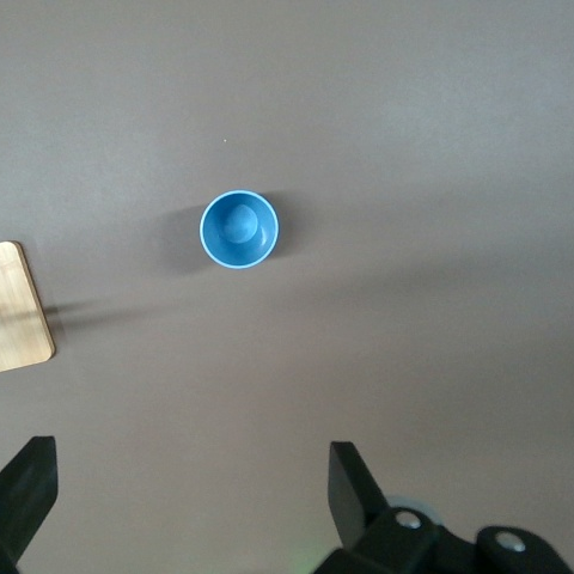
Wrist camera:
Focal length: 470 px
Is the light-blue cup near <238, 224> left or right of the robot hand? Answer: Right
Teleop question: on the wrist feed, do I drive up or down to aim at the light-blue cup near <238, 224>? Answer: Up
How far should the end effector advance along its axis to be level with the light-blue cup near <238, 224>? Answer: Around 414 mm
